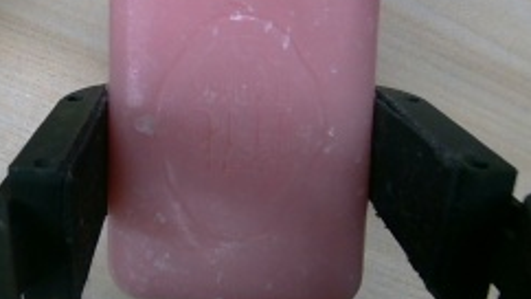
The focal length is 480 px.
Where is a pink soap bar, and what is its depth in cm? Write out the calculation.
Position in the image: (244, 1)
Edge pixels: (111, 115), (370, 118)
Size in the image = √((370 − 111)² + (118 − 115)²) = 259 px
Real size ≈ 4.6 cm
Depth = focal length × real size ÷ size in the image = 480 × 4.6 ÷ 259 = 8.5 cm
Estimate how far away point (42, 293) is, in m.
0.07
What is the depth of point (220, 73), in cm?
8.2
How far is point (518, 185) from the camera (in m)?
0.14
